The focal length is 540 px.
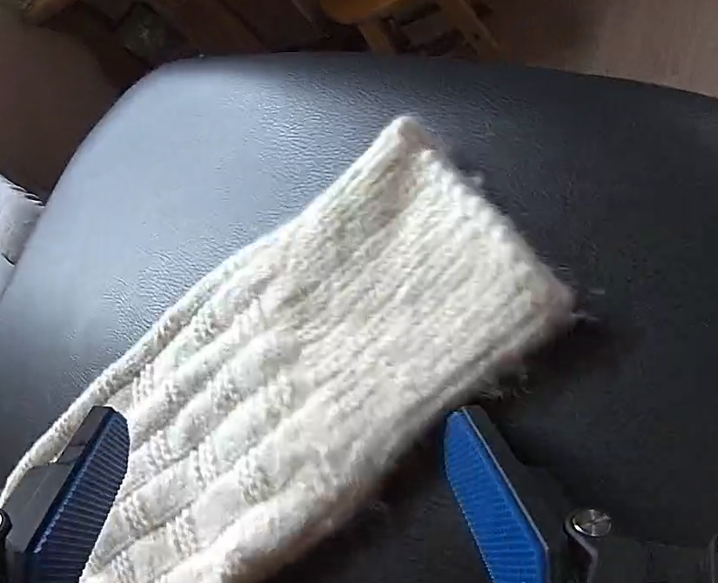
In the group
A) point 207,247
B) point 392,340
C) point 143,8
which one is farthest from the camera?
point 143,8

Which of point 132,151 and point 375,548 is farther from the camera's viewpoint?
point 132,151

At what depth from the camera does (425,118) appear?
0.599ft

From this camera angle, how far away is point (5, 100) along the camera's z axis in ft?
3.019

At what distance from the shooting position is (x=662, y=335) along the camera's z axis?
0.118 m

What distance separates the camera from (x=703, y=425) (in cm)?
10.5

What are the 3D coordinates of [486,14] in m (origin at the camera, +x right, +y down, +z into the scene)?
(0.249, -0.499, 0.874)

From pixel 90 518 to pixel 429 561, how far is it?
85 millimetres

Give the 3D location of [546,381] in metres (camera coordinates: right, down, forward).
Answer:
(0.049, 0.023, 0.131)

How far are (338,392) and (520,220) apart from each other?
0.072m

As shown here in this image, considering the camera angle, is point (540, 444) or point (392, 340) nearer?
point (540, 444)

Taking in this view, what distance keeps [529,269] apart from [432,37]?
830 mm

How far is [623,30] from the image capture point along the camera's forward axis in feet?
2.382

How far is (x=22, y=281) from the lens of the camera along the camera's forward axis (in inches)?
13.33

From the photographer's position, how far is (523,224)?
149 millimetres

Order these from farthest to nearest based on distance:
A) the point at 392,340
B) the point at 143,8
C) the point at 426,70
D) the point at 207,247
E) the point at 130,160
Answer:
the point at 143,8 > the point at 130,160 > the point at 207,247 > the point at 426,70 > the point at 392,340

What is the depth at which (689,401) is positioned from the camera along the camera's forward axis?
0.357ft

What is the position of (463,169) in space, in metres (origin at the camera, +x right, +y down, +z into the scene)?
(0.034, -0.038, 0.167)

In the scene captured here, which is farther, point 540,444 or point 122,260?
point 122,260

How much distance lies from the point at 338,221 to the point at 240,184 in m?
0.072

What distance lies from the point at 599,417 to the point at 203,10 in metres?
0.831

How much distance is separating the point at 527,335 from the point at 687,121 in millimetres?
78

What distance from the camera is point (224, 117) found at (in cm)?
25.2
